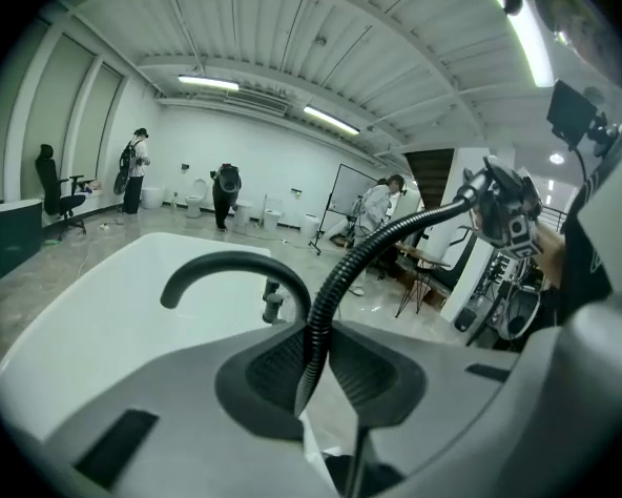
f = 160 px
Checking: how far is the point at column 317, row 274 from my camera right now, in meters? 1.956 meters.
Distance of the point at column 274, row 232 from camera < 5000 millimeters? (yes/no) Yes.
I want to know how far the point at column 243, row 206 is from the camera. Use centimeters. 277.6 centimeters.
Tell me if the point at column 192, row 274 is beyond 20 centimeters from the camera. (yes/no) No.
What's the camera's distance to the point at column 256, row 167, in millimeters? 3181 millimeters.
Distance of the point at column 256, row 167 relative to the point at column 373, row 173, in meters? 3.069 meters.
